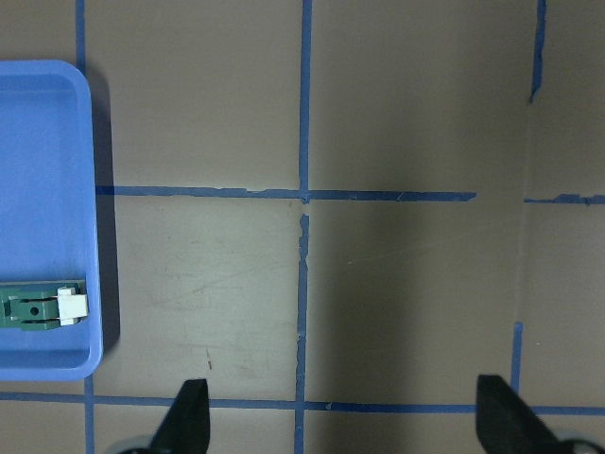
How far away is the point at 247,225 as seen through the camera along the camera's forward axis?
0.480 m

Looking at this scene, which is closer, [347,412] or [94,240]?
[94,240]

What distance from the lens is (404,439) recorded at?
501 mm

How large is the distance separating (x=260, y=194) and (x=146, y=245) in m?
0.138

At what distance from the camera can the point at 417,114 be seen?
0.467 m

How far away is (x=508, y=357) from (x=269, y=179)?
33.2 cm

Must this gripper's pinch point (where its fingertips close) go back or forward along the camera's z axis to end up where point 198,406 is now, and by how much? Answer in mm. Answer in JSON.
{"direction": "back", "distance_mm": 28}

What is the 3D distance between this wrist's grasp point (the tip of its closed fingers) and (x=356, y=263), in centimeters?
32.6

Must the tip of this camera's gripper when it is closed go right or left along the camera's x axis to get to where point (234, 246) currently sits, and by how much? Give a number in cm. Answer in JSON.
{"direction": "left", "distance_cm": 9.0}

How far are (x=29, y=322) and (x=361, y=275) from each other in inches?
13.69

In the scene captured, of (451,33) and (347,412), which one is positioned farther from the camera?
(347,412)

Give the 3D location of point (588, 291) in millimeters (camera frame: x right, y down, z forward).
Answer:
(313, 70, 483)

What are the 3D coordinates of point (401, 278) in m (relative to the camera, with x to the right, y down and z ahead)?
(0.106, 0.055, 0.484)

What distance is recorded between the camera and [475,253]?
0.480 metres

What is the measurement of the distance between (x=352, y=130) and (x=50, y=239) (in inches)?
13.83

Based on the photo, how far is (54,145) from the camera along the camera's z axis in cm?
47.3

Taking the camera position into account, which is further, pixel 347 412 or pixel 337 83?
pixel 347 412

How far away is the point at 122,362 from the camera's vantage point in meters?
0.497

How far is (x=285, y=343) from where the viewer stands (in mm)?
492

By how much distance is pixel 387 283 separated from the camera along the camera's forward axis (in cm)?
48.4

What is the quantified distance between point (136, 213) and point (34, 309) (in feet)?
0.457

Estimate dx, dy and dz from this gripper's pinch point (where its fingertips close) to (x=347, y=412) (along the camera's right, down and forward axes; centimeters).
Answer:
(3.6, 15.2, 33.8)

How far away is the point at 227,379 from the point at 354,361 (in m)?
0.145

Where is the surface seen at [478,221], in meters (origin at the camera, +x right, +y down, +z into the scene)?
(0.189, -0.007, 0.477)

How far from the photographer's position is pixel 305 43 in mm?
461
